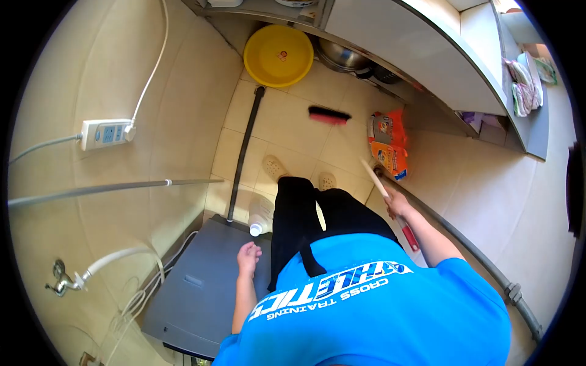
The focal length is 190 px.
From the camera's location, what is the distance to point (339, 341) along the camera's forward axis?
136 mm

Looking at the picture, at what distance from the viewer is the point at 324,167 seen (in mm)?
1075

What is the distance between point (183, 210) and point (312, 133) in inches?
32.81

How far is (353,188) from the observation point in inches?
43.60

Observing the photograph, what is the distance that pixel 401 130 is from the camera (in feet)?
2.231

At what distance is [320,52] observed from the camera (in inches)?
27.09

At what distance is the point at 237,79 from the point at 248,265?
958mm

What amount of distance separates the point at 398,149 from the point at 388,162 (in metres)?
0.105

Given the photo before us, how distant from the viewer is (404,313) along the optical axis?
13.6cm

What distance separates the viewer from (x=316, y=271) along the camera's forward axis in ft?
0.960

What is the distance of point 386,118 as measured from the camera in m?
0.794

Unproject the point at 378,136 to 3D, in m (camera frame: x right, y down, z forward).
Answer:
(0.441, -0.280, 0.908)

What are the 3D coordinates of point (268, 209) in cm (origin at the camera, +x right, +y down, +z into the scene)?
(-14.8, 11.1, 102.3)

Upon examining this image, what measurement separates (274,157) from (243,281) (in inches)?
29.15

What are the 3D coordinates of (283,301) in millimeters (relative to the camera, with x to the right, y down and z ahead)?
(-16, 145, 213)

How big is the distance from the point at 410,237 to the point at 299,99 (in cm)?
88.8

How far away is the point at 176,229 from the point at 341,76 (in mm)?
1221

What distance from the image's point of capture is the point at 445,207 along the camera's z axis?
0.524 metres
